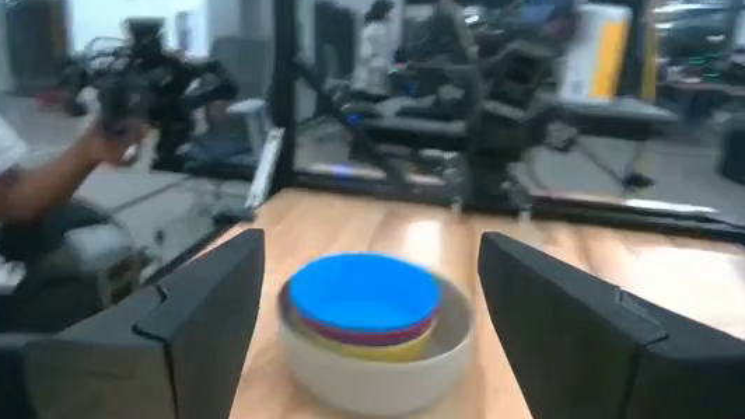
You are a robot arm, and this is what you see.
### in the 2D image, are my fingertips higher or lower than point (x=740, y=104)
Lower.

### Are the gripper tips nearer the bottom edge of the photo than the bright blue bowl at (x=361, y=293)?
No.

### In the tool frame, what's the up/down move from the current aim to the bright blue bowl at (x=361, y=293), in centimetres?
Down 18.5 centimetres.

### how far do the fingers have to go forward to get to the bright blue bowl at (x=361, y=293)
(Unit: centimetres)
Roughly 23.6 centimetres.

